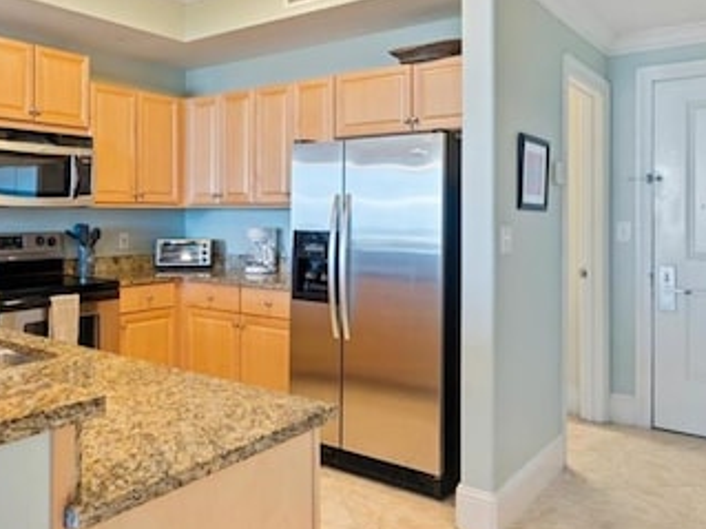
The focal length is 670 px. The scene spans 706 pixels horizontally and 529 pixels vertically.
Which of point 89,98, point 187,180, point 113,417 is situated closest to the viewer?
point 113,417

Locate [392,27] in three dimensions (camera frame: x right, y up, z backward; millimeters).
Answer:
(218, 1397, -3891)

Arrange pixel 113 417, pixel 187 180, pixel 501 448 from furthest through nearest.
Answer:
pixel 187 180, pixel 501 448, pixel 113 417

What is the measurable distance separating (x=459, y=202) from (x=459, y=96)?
59 centimetres

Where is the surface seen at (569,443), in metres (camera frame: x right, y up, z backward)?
(1.18, -0.99, -4.04)

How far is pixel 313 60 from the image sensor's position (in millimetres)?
4281

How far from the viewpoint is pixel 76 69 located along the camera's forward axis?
3576 millimetres

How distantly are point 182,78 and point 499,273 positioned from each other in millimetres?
3052

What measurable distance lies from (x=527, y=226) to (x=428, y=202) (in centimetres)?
48

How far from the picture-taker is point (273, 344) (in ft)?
12.2

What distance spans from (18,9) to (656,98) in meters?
3.70

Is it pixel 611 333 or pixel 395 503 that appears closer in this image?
pixel 395 503

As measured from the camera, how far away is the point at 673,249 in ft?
13.9

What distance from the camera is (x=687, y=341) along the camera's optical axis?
4251 millimetres

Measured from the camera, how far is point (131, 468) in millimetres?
993

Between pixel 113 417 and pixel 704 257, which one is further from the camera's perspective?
pixel 704 257

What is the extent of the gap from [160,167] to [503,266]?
241 cm

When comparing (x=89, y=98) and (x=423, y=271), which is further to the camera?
(x=89, y=98)

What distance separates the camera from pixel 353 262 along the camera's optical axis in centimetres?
328

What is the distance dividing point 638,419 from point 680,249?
1055mm

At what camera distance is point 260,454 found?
1202mm

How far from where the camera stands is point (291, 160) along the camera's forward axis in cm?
381

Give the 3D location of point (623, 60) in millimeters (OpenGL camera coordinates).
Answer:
(1626, 1266, -4294)
